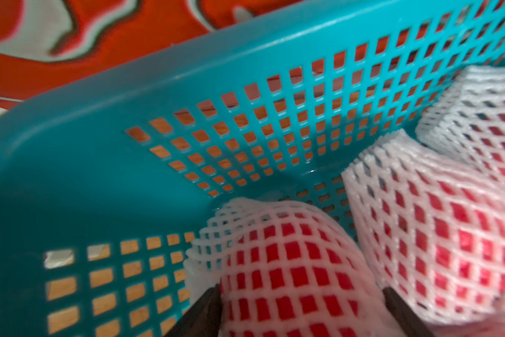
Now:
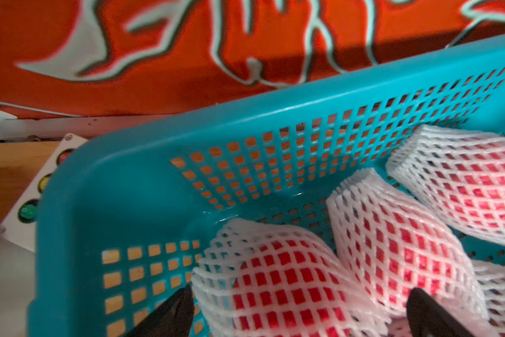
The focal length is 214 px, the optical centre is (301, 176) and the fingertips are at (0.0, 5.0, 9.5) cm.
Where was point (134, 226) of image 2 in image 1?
[96, 219]
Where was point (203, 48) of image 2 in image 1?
out of view
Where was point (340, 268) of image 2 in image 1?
[360, 262]
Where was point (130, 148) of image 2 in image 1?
[60, 115]
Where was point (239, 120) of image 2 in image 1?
[204, 65]
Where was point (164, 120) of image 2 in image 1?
[100, 74]
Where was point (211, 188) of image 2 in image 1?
[196, 169]
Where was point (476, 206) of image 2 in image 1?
out of view
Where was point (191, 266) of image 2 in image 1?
[182, 262]
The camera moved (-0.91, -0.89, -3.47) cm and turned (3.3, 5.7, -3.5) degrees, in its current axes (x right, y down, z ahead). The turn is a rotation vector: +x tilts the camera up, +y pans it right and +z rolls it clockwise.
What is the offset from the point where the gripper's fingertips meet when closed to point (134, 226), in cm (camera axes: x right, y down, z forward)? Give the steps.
Same point in image 1: (96, 219)
Lens distortion: small
With the camera's turn undone = (96, 219) rotated by (-3.3, -5.7, 3.5) degrees = (45, 223)
Disparity in x = 45 - 134 = -89 px
Pixels from centre = 45 - 301 = -256 px
Depth = (focal length * move right - pixels from centre * move ahead) / disparity = (214 * (-0.91) - (-256) * (-3.47)) / (-89) = (-194.74 - 888.32) / (-89) = -1083.06 / (-89) = 12.2 cm
Right of the camera ≈ -9.6 cm
Down from the camera ≈ 2.6 cm
Offset = (right, down, depth) - fingertips = (-9.6, 2.6, 12.2) - (0.0, 5.0, 9.5) = (-9.6, -2.4, 2.7) cm
Between the fingers? no
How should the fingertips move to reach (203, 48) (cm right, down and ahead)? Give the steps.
Same point in image 1: out of view, so can't triangulate
Estimated depth ≈ 17.4 cm
Right of the camera ≈ -8.0 cm
Down from the camera ≈ -9.8 cm
Offset = (right, down, depth) - fingertips = (-8.0, -9.8, 17.4) - (0.0, 5.0, 9.5) = (-8.0, -14.8, 7.9) cm
Between the fingers? no
